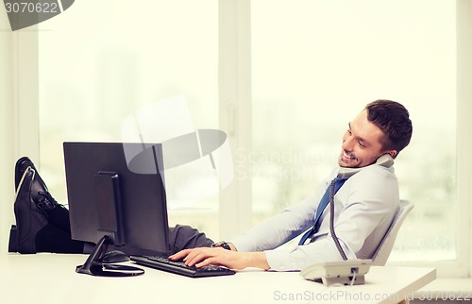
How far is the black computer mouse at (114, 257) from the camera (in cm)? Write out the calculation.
Opposite edges: (102, 260), (129, 257)
True span across the line of sight ≈ 9.0 cm
Span in the image = √((129 − 102)² + (260 − 257)²) = 27 px
Focal length ≈ 730 px
Distance from the camera = focal length × true span ÷ span in the image = 730 × 9.0 ÷ 27 = 243.3 cm
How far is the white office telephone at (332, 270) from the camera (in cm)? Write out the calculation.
Opposite edges: (301, 275), (369, 269)
True span across the line of sight ≈ 17.7 cm
Span in the image = √((369 − 301)² + (275 − 269)²) = 68 px
Distance from the camera = focal length × true span ÷ span in the image = 730 × 17.7 ÷ 68 = 190.0 cm
